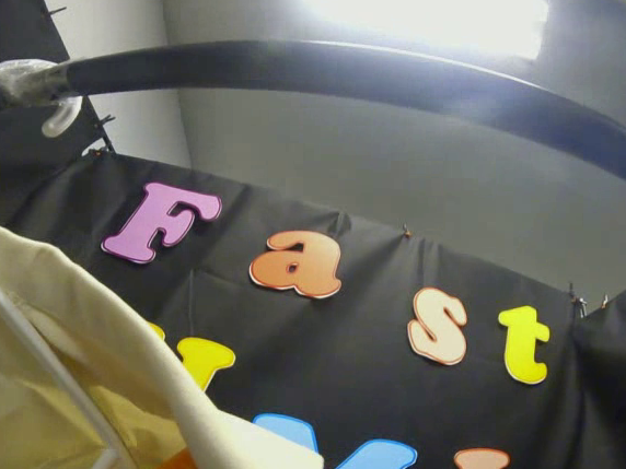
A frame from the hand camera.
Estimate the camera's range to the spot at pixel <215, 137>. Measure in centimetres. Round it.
269 cm
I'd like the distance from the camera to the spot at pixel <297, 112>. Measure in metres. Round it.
2.31 m
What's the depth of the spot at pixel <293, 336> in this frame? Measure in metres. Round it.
0.83 m
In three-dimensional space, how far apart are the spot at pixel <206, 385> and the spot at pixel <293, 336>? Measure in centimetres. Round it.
25 cm
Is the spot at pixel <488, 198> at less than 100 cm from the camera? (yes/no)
no
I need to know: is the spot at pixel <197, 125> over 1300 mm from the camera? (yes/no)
yes
